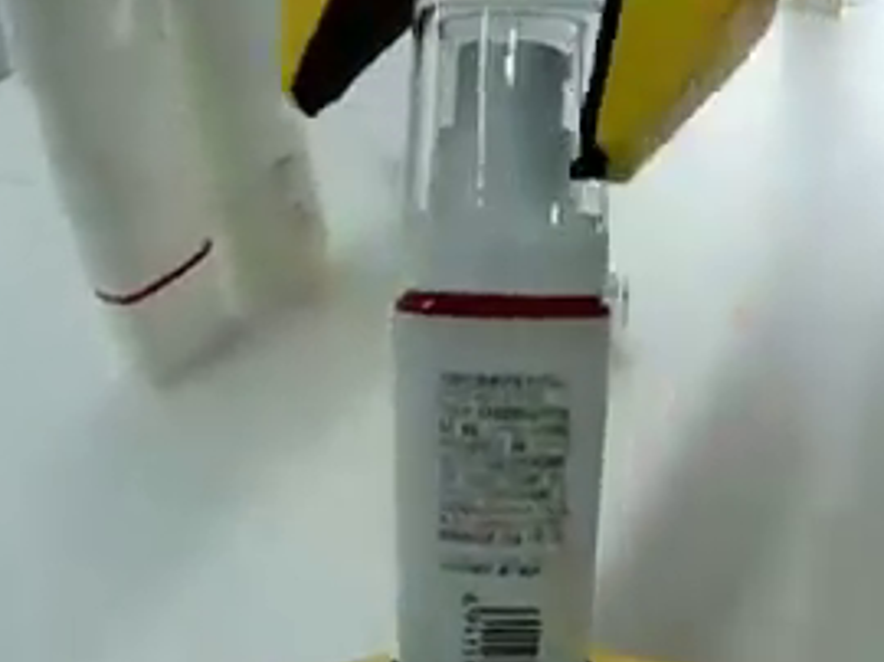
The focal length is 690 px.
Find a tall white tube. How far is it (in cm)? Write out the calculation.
Pixel: (499, 316)
Edge pixels: (397, 386), (604, 386)
Size in pixels = 604 - 397 = 207 px
Real size ≈ 2.6 cm
Distance = focal length · real size / size in pixels = 690 · 2.6 / 207 = 8.7 cm
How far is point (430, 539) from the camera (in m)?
0.091
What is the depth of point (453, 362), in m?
0.084
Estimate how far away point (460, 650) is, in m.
0.093
